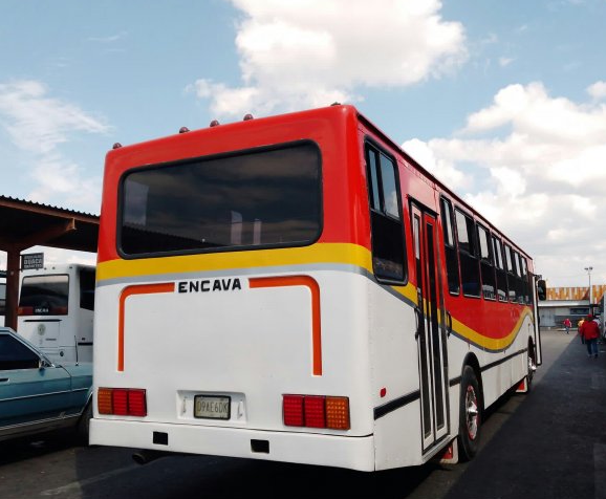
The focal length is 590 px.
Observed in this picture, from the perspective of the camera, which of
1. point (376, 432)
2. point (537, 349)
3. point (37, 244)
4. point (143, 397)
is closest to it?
point (376, 432)

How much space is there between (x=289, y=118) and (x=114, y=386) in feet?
8.77

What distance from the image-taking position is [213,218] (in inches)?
192

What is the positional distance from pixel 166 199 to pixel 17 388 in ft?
11.8

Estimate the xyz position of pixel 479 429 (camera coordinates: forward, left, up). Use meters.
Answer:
(7.14, -2.13, -2.16)

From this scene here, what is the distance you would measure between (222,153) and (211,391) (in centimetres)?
193

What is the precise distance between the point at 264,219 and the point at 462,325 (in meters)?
3.21

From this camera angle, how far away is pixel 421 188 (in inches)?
235

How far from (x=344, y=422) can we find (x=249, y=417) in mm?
775

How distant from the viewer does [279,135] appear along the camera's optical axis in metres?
4.65

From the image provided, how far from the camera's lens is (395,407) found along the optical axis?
177 inches

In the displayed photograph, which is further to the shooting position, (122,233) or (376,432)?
(122,233)

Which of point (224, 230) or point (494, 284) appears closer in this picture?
point (224, 230)

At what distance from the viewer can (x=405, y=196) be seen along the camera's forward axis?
17.5 feet

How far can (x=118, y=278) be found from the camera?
204 inches

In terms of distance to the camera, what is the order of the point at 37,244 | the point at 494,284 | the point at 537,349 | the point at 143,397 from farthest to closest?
the point at 37,244 → the point at 537,349 → the point at 494,284 → the point at 143,397

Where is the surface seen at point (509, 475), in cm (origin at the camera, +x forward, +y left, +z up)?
(621, -216, -236)

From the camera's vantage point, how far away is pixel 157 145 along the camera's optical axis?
529 centimetres

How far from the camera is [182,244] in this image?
4.96 meters

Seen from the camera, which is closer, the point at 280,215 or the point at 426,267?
the point at 280,215

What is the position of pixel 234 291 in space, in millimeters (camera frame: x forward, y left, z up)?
(4595, 532, -328)

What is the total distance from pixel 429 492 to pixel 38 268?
13.6m

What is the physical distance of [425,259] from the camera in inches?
224
